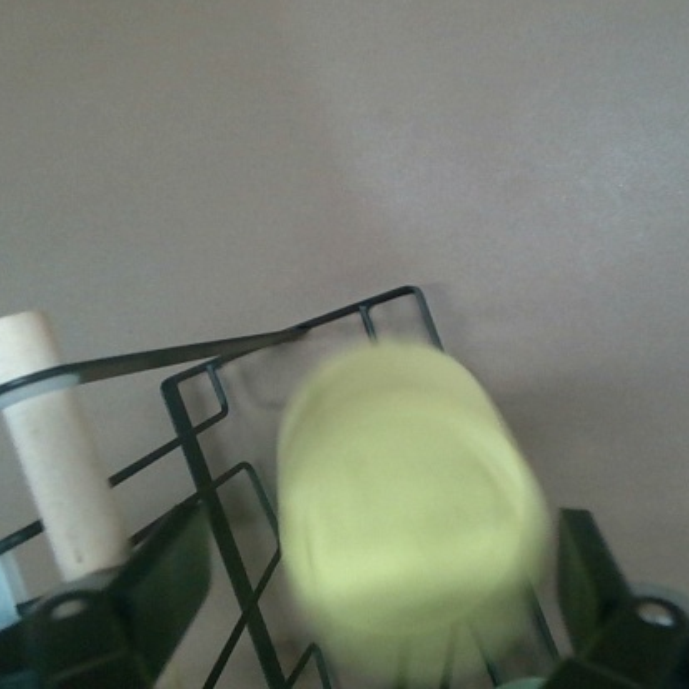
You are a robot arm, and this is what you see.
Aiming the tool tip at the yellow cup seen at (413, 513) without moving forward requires 7 mm to the right and 7 mm up.
